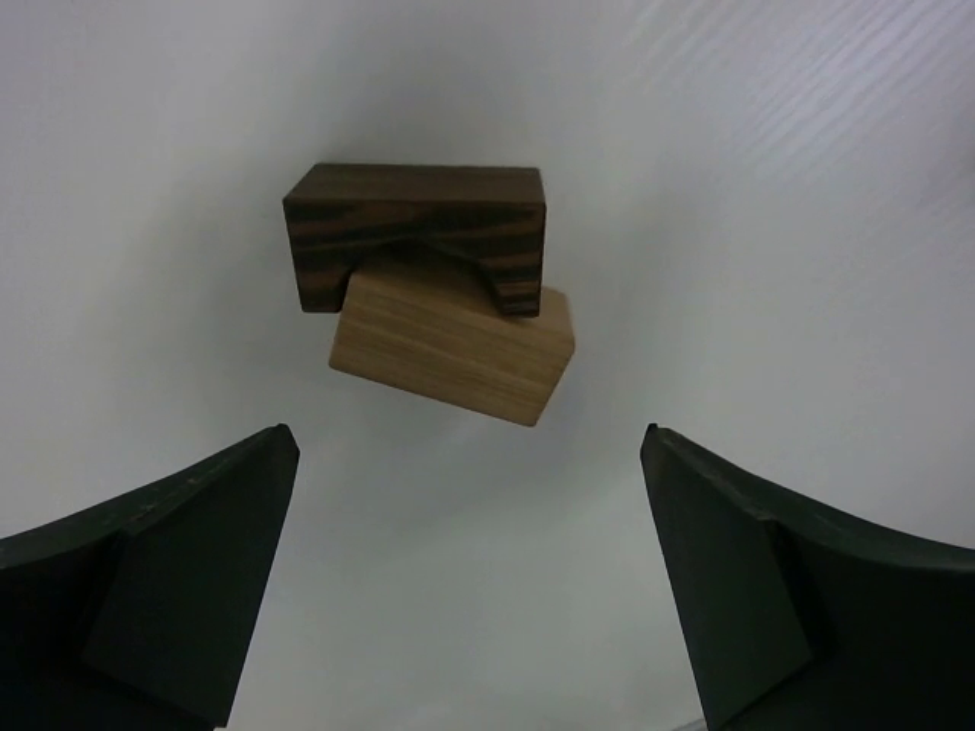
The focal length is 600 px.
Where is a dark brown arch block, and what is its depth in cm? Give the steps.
Position in the image: (479, 217)
Edges: (290, 237), (543, 242)
Apparent span = √((543 − 290)² + (242 − 237)²) = 253 px
Physical span ≈ 5.8 cm
Depth = focal length × physical span ÷ apparent span = 600 × 5.8 ÷ 253 = 13.8 cm
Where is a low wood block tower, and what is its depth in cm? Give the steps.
Position in the image: (424, 255)
Edges: (299, 291), (564, 296)
Apparent span = √((564 − 299)² + (296 − 291)²) = 265 px
Physical span ≈ 7.3 cm
Depth = focal length × physical span ÷ apparent span = 600 × 7.3 ÷ 265 = 16.5 cm
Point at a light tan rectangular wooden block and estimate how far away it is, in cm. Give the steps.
Position in the image: (421, 331)
Edges: (345, 302), (565, 365)
Apparent span = √((565 − 345)² + (365 − 302)²) = 229 px
Physical span ≈ 5.7 cm
Depth = focal length × physical span ÷ apparent span = 600 × 5.7 ÷ 229 = 14.9 cm
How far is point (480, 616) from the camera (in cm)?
26.4
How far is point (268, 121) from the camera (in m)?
0.150
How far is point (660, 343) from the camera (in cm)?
18.4
